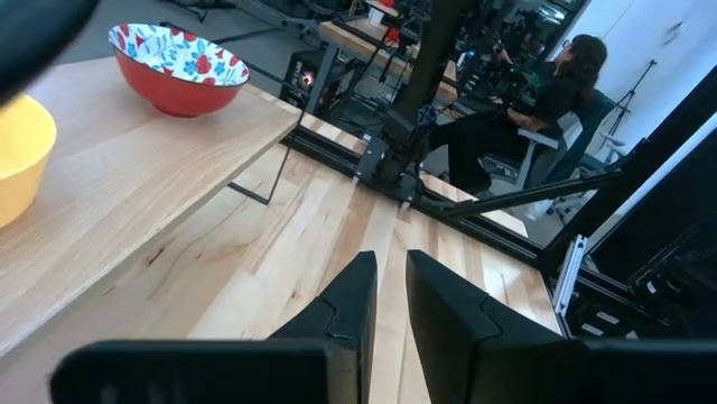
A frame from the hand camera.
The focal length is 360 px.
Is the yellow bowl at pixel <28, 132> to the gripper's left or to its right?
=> left
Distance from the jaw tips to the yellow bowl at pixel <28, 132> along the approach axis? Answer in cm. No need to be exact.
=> 11 centimetres
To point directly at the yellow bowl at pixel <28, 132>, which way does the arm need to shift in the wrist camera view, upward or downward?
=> up
